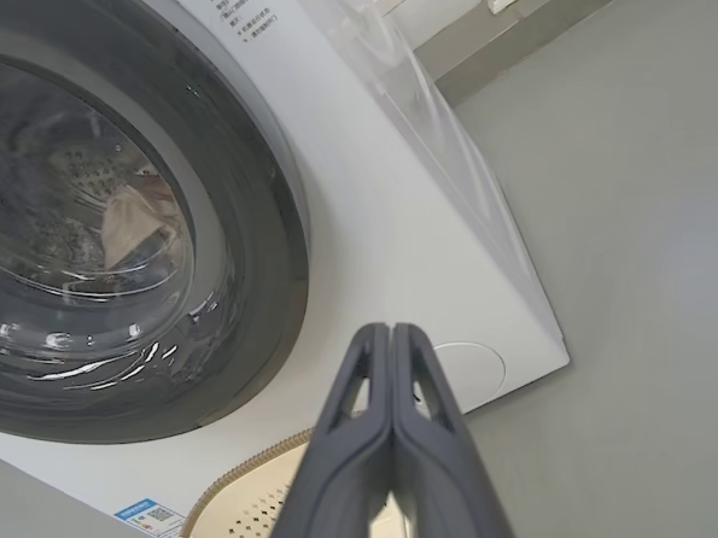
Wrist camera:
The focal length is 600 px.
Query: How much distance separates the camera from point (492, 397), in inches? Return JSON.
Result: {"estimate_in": 24.0}
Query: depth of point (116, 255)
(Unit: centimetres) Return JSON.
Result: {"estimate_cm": 61.9}
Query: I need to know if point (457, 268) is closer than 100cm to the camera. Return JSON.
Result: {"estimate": true}
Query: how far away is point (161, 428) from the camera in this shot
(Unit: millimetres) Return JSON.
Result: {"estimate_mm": 567}
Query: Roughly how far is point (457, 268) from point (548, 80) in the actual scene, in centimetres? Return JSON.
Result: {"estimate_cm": 66.9}
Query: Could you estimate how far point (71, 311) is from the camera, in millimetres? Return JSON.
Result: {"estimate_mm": 595}
